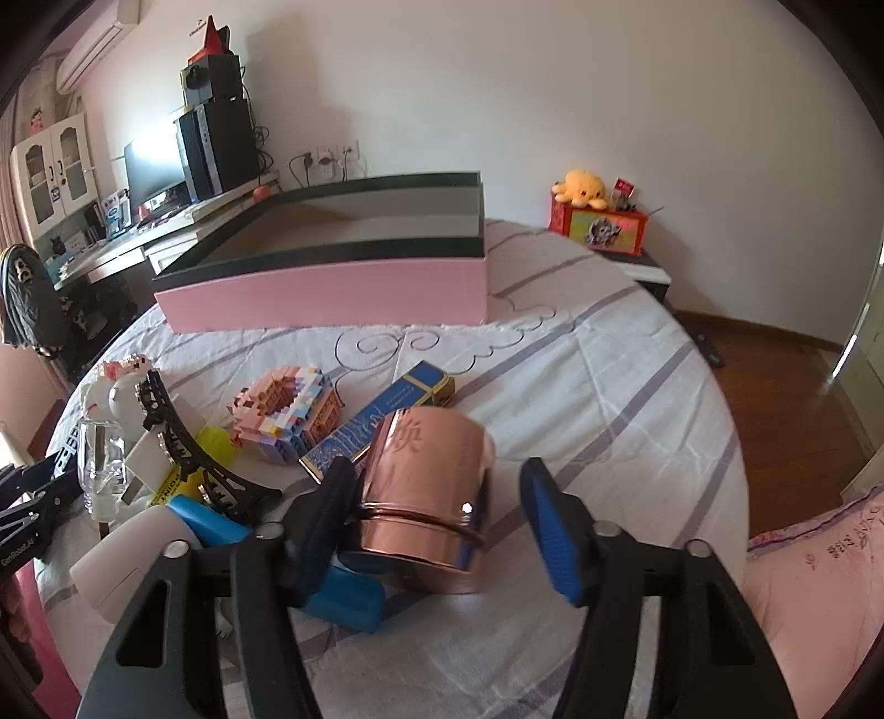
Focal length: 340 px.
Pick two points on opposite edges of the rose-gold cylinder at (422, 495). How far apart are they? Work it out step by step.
Physical size ~ 3.9 cm
Edges: (363, 478), (488, 515)
Size in pixels = sqrt((488 - 363)**2 + (515 - 478)**2) = 130 px
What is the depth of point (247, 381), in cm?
18.9
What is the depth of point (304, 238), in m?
0.360
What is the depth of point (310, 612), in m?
0.088
